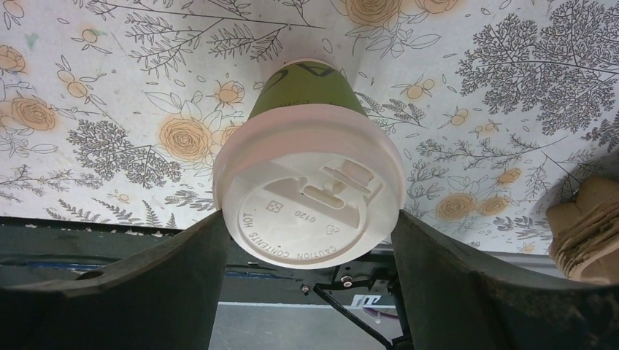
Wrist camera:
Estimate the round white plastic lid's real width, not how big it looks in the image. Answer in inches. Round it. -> 3 in
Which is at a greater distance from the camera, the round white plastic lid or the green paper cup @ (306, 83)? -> The green paper cup
